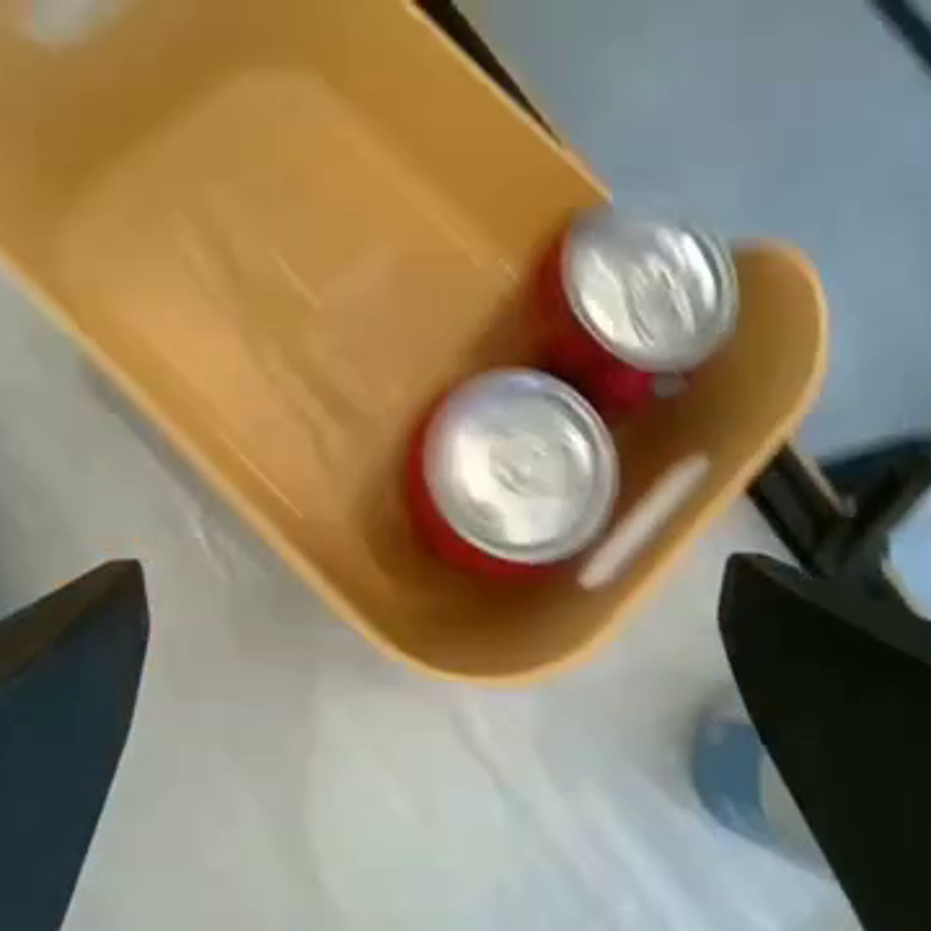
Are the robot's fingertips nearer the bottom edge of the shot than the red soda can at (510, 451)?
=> Yes.
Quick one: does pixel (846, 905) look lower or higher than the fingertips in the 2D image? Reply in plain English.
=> In the 2D image, pixel (846, 905) appears lower than the fingertips.
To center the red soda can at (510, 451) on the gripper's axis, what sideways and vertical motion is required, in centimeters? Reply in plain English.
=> The sideways and vertical offset from the gripper's axis to the red soda can at (510, 451) is 3.2 centimeters right and 2.5 centimeters down.
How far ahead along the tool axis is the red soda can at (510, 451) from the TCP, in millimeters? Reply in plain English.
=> To be level with the red soda can at (510, 451), the gripper must still advance 132 millimeters.
